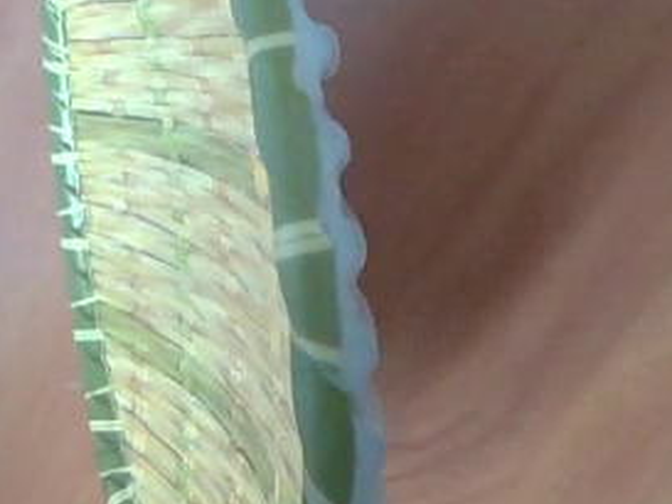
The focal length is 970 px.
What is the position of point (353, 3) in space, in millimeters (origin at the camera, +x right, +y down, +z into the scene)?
(4, -56, 218)

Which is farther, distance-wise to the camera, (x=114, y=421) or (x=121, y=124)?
(x=114, y=421)

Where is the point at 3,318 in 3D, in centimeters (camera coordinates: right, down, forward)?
(-12.3, 2.5, 35.8)

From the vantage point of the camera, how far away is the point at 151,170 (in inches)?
6.73

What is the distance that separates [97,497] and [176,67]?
211mm

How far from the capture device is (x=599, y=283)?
18.3 centimetres

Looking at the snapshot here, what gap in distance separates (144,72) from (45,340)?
0.643ft

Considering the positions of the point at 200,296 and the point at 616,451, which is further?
the point at 616,451

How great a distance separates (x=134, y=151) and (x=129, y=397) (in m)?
0.054

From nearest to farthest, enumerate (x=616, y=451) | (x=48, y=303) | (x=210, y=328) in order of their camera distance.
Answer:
(x=210, y=328)
(x=616, y=451)
(x=48, y=303)

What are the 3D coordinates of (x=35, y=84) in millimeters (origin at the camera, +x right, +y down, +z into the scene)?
(-101, -56, 323)

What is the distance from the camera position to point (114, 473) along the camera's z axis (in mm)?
211

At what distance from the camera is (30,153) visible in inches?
12.97

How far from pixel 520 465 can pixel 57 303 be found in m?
0.187

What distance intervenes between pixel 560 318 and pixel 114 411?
96 mm

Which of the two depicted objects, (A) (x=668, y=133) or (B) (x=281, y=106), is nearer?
(B) (x=281, y=106)

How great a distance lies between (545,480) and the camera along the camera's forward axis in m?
0.197

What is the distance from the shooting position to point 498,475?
20.5 cm

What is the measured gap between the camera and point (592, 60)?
17.8 cm

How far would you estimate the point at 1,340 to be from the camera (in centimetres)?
36.2

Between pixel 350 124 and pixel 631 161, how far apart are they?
71 millimetres

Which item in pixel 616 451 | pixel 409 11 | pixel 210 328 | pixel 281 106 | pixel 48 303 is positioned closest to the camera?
pixel 281 106

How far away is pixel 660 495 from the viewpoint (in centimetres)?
17.9
